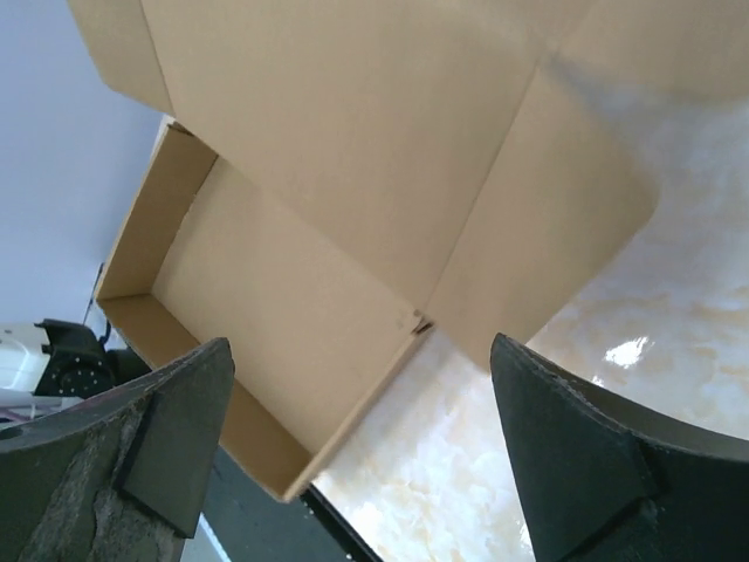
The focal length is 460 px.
tool tip to the paper box located at (212, 260) along axis ... 8.3 in
the paper box located at (212, 260) L/R ... Left
